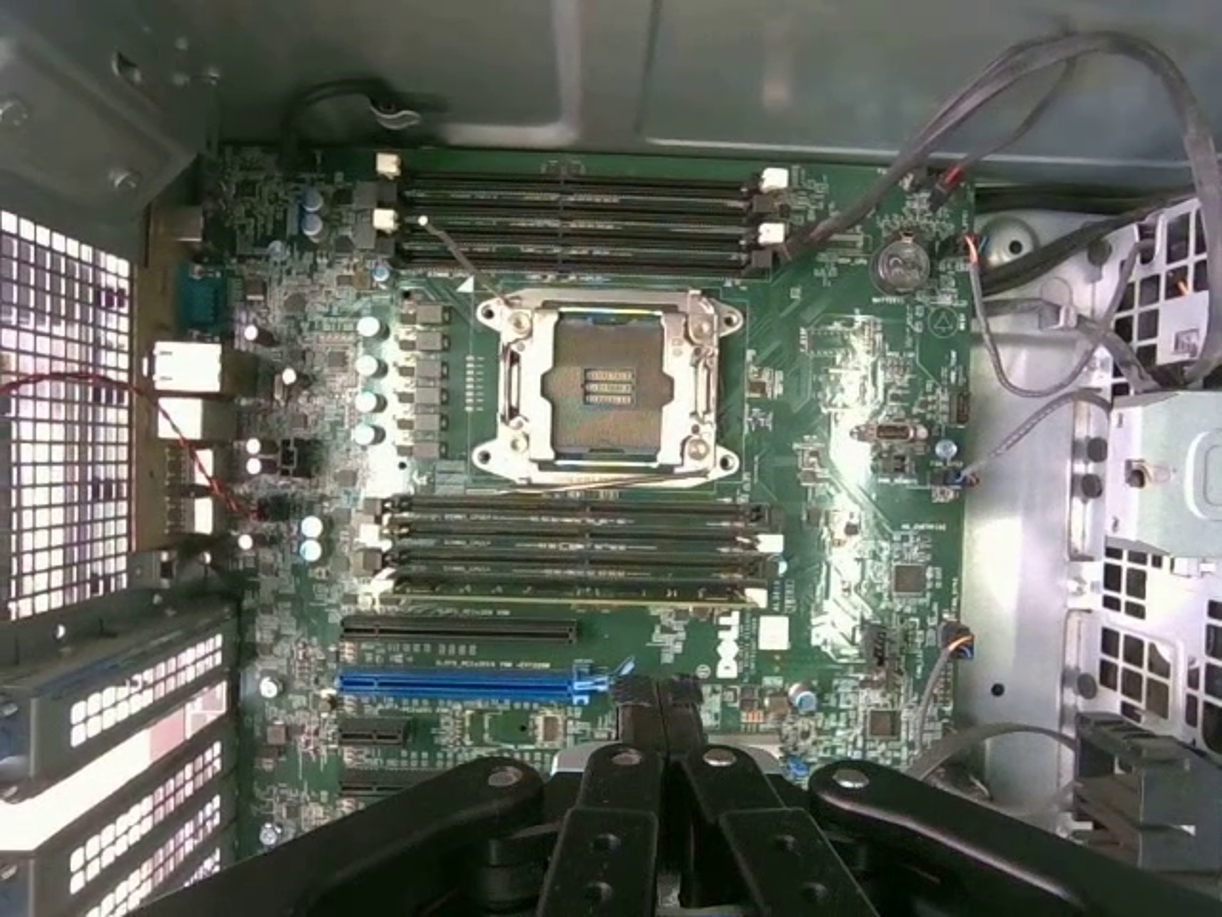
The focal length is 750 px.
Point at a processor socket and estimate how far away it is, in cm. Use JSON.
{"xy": [608, 371], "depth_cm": 29.2}
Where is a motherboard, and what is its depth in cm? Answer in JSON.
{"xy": [558, 444], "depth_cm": 29.2}
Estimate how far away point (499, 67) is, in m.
0.24
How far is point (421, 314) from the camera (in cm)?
28.6
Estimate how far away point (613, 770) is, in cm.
10.3
